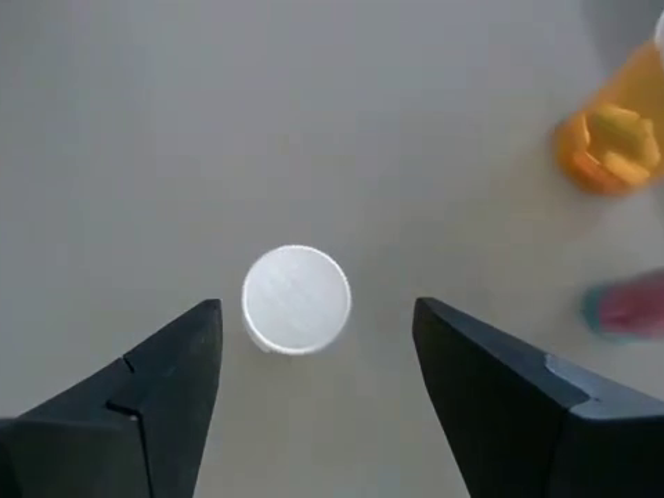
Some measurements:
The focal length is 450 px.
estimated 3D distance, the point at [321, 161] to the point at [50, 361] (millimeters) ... 113
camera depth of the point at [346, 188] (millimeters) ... 162
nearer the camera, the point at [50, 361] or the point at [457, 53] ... point at [50, 361]
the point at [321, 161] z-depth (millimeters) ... 164
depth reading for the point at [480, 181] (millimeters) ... 163
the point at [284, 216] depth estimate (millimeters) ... 159
